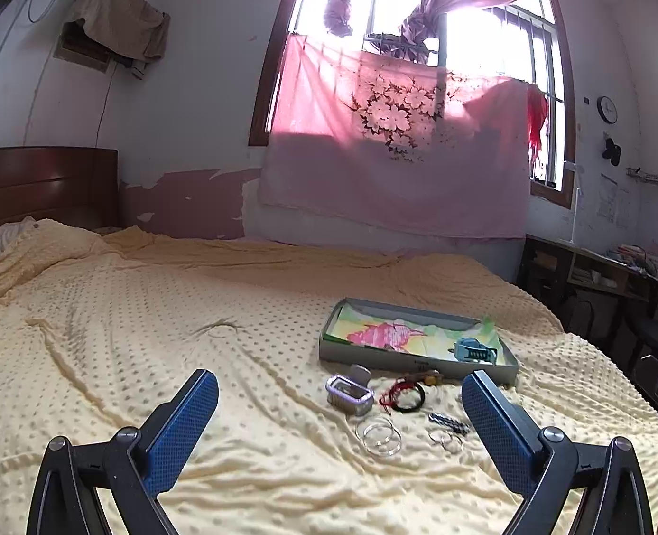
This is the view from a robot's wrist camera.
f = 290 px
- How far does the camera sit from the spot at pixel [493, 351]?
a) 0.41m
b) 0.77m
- a
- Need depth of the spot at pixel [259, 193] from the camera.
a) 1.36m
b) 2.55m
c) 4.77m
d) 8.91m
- a
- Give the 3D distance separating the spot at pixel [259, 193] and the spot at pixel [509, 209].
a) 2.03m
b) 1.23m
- b
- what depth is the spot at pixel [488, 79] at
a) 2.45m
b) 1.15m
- b
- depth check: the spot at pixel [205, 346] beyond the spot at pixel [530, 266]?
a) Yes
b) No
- b
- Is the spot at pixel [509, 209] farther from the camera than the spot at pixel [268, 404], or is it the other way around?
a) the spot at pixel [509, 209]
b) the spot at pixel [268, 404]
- a
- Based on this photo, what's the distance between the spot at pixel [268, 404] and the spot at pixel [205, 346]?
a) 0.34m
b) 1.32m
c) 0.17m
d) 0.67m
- c
